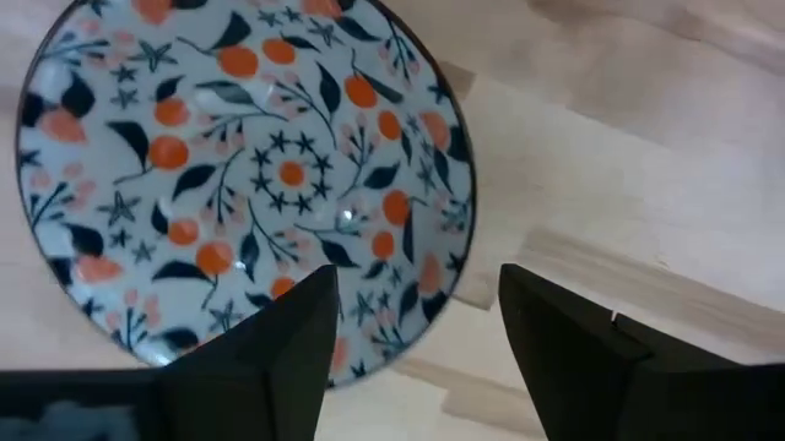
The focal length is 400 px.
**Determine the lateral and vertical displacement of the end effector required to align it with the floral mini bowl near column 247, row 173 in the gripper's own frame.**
left by 6.4 cm / up by 2.0 cm

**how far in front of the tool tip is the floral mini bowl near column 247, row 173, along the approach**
4.9 cm

